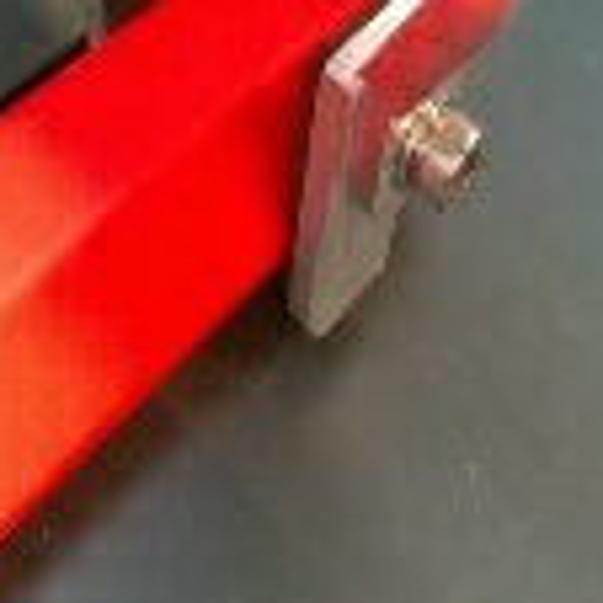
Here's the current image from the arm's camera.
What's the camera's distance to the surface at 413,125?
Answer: about 4.8 inches
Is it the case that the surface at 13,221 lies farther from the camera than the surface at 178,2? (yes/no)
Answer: no
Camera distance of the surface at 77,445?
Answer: about 4.6 inches
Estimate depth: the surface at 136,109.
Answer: about 4.7 inches
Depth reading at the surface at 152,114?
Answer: about 4.7 inches
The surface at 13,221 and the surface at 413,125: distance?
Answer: about 2.2 inches
